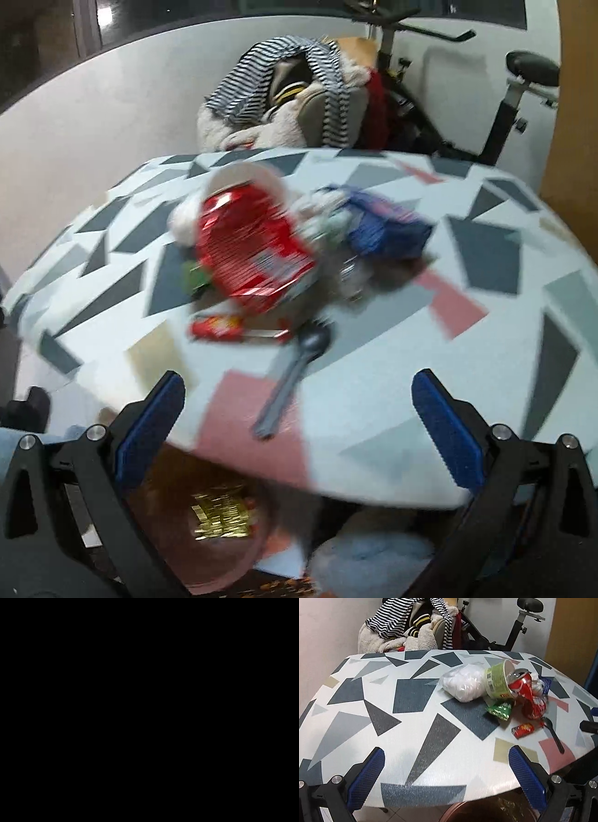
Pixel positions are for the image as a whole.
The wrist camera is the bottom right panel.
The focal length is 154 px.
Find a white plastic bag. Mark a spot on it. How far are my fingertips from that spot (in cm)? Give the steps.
Where the fingertips would meet: pixel (444, 742), depth ~ 13.1 cm
White plastic bag: pixel (464, 685), depth ~ 30.8 cm
Ahead = object depth - fingertip depth = 30.8 - 13.1 = 17.7 cm
Right of the fingertips ~ 3.9 cm
Down from the fingertips ~ -7.2 cm
Distance = sqrt(ahead**2 + right**2 + down**2) = sqrt(17.7**2 + 3.9**2 + (-7.2)**2) = 19.5 cm
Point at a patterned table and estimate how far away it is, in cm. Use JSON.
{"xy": [402, 697], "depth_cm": 34.8}
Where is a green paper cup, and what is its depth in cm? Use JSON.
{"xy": [497, 681], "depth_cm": 28.4}
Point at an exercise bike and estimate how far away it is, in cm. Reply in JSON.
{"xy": [514, 634], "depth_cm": 97.6}
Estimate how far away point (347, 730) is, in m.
0.253
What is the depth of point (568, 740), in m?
0.242
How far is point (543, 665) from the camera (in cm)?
59.0
